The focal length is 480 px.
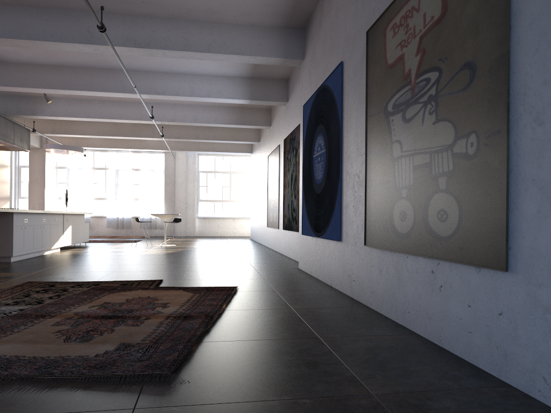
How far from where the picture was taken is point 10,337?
3170 mm

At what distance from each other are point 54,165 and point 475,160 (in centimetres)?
2125

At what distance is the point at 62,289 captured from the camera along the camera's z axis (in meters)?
5.41

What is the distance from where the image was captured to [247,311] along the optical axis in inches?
171

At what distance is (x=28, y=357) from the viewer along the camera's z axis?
108 inches

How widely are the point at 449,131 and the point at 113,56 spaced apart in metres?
8.11

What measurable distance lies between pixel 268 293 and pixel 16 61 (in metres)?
7.95

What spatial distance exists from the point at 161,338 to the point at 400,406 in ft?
5.71

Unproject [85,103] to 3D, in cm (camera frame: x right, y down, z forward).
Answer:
(-561, -302, 1270)

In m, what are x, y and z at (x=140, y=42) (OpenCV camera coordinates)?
(-2.41, -2.70, 7.39)

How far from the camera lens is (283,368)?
8.79 feet

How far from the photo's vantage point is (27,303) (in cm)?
452

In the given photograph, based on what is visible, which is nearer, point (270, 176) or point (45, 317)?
point (45, 317)

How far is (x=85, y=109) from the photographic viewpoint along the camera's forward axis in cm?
1270

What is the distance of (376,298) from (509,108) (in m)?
2.34

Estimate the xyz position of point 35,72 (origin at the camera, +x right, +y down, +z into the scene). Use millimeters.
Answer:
(-5339, -2969, 9780)

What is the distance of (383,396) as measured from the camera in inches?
89.7

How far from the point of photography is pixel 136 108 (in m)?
12.9

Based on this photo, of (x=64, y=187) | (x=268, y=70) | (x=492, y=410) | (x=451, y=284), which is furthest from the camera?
(x=64, y=187)

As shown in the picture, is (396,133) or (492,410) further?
(396,133)

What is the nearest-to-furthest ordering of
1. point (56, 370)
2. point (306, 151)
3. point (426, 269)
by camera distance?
point (56, 370), point (426, 269), point (306, 151)

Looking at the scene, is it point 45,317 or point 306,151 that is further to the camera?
point 306,151

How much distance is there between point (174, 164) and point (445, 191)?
19.5 metres
